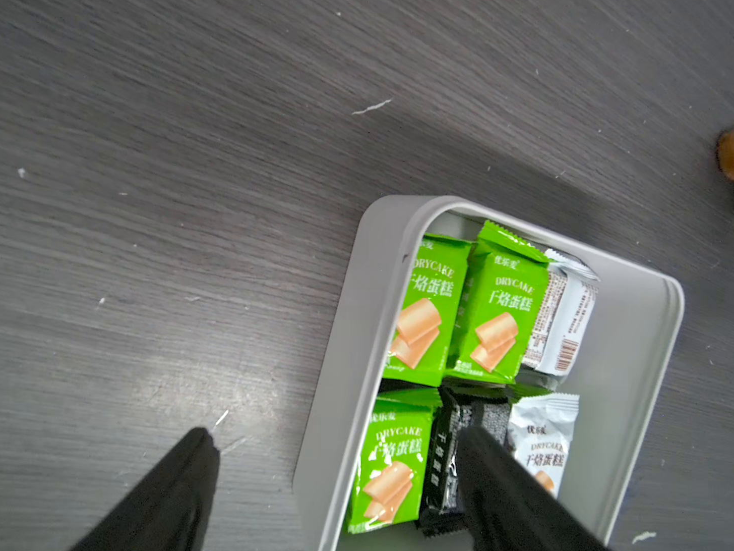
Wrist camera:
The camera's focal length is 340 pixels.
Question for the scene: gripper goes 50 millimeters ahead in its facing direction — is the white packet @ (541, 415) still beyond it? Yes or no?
yes

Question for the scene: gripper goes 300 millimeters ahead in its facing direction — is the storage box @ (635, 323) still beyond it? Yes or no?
no

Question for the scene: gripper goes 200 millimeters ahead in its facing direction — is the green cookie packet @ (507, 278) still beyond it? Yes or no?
no

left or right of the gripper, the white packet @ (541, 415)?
Right!

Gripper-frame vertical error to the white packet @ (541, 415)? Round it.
Move the gripper 0.09 meters down.

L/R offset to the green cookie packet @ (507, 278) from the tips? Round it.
About 0.10 meters to the right.

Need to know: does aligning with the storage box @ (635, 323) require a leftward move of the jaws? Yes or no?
no

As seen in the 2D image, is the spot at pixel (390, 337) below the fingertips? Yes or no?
No.

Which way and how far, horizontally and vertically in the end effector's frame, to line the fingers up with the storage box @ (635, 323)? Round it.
Go 0.19 meters to the right and 0.04 meters down.

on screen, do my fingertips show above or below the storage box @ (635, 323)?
In the image, the fingertips are below the storage box @ (635, 323).

